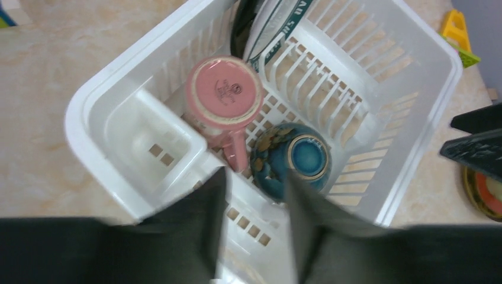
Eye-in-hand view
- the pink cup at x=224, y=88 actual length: 11.5 cm
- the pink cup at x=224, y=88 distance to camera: 27.5 cm
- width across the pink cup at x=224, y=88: 7.1 cm
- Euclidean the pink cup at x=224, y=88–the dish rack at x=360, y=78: 30.8 cm
